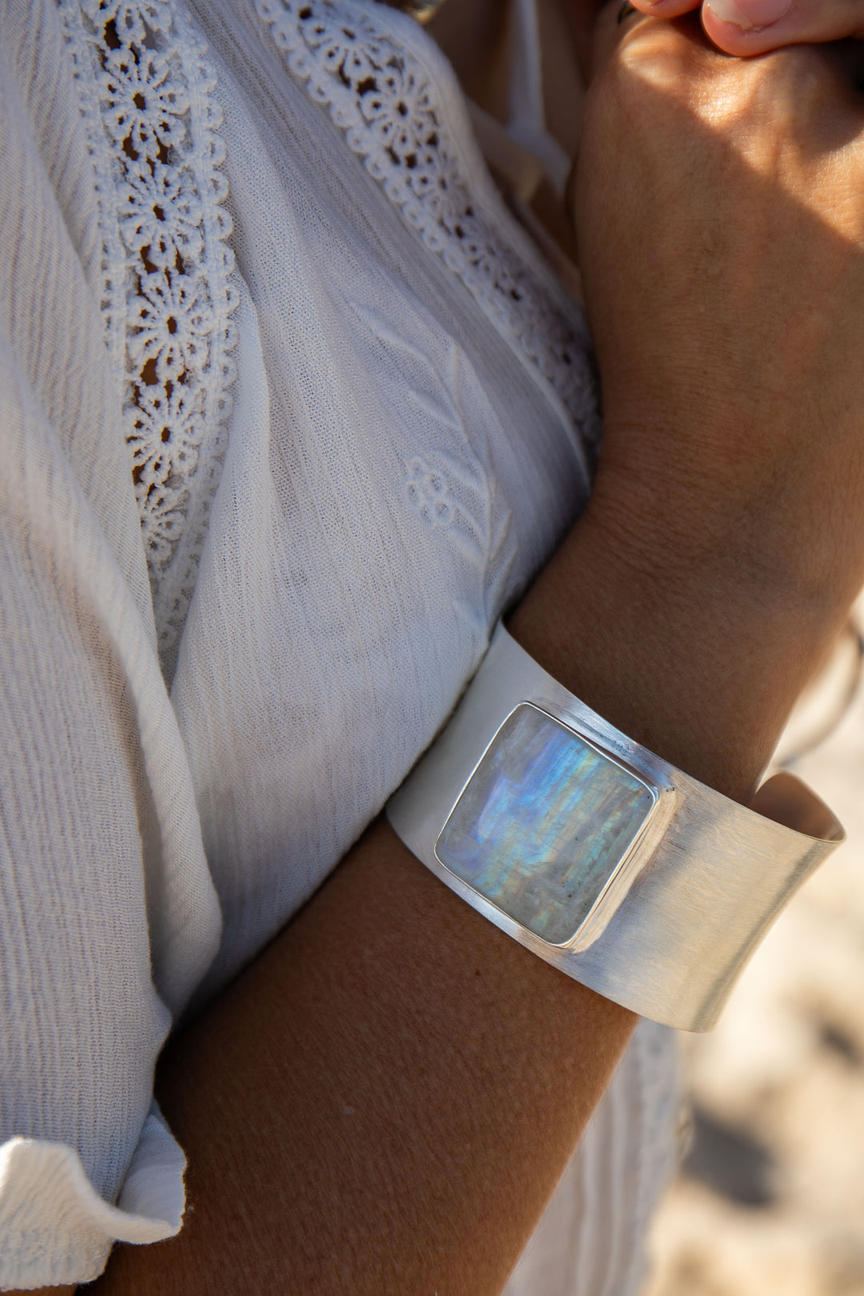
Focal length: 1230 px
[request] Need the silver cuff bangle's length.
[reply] That's around 67 mm.
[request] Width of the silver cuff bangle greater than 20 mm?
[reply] Yes.
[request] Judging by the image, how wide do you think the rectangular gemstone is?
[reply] roughly 32 mm
